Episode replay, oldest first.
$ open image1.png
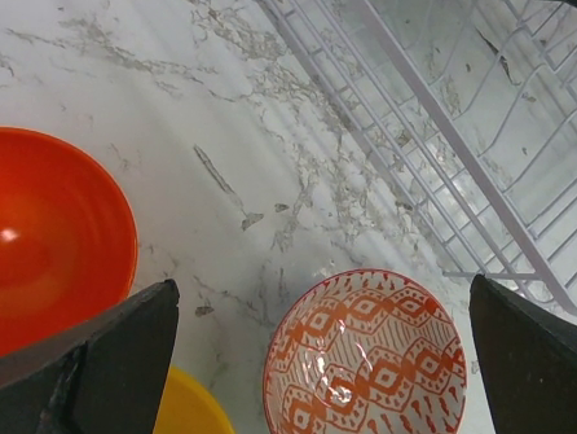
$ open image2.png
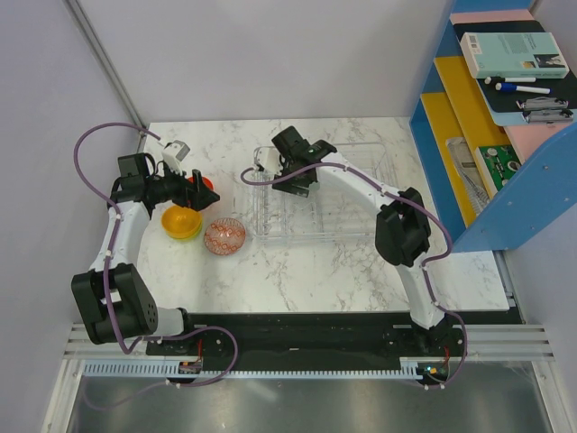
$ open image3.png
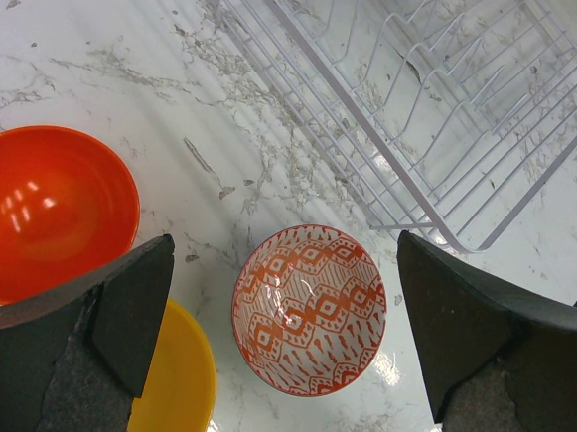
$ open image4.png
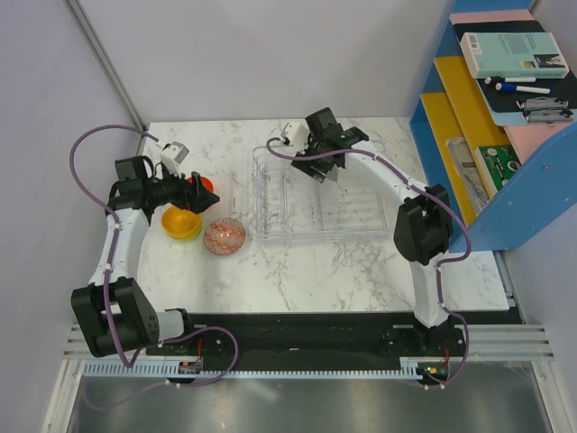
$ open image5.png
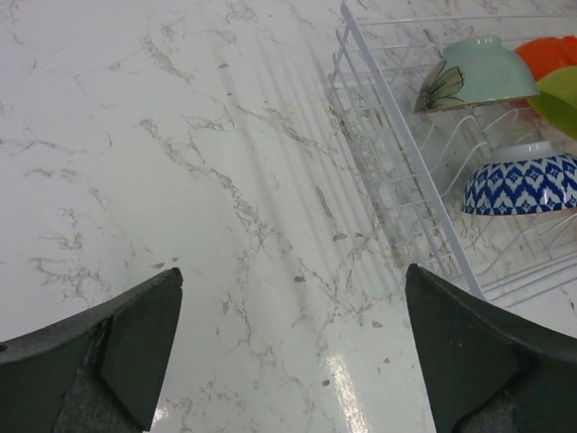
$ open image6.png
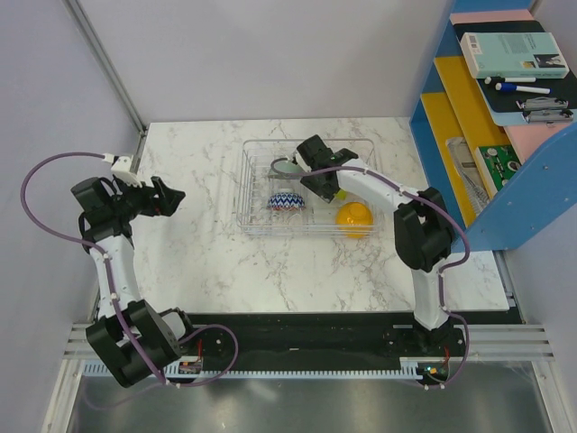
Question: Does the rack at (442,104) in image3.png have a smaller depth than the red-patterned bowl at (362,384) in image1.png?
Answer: no

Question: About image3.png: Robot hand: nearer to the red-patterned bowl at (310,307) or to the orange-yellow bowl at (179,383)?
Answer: orange-yellow bowl

